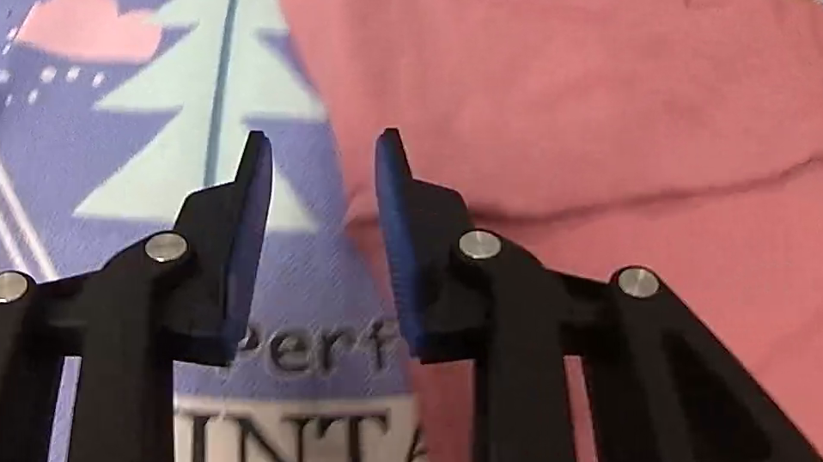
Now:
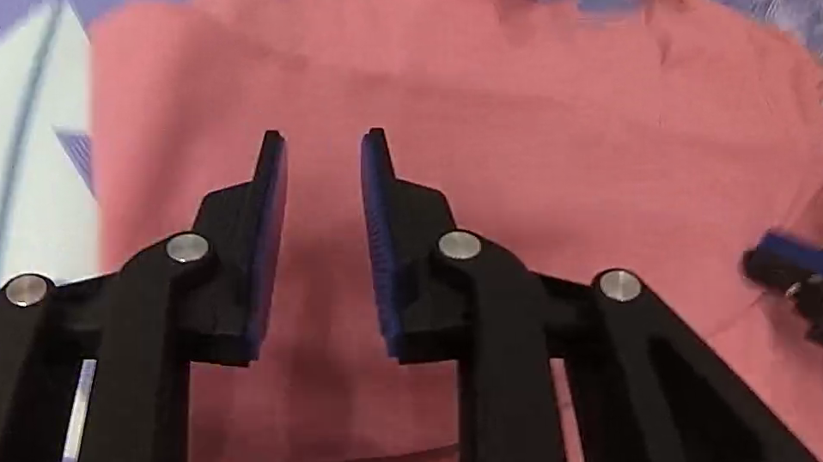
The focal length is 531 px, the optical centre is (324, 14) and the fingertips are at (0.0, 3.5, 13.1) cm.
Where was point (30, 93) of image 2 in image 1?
[230, 11]
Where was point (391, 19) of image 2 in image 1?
out of view
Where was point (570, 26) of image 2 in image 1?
out of view
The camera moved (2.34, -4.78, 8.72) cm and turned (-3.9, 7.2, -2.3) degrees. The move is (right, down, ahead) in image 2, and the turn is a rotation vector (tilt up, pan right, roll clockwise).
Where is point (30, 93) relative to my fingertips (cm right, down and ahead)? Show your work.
In image 1: (230, 11)
Lens distortion: too large to triangulate
Depth by eye ≈ 16.1 cm
Right of the camera ≈ -10.1 cm
Down from the camera ≈ 2.7 cm
Offset = (right, down, depth) − fingertips = (-10.1, 2.7, 16.1) − (0.0, 3.5, 13.1) = (-10.1, -0.8, 3.0) cm
If I closed now, would that point be between the fingertips? no
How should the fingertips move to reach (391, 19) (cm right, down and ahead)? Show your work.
In image 1: out of view, so can't triangulate
Depth by eye ≈ 22.7 cm
Right of the camera = (x − centre x) × depth / focal length = (391 − 324) × 22.7 / 531 = 2.9 cm
Down from the camera = (y − centre y) × depth / focal length = (19 − 14) × 22.7 / 531 = 0.2 cm
Offset = (right, down, depth) − fingertips = (2.9, 0.2, 22.7) − (0.0, 3.5, 13.1) = (2.9, -3.3, 9.6) cm
If I closed now, would that point be between the fingertips? no
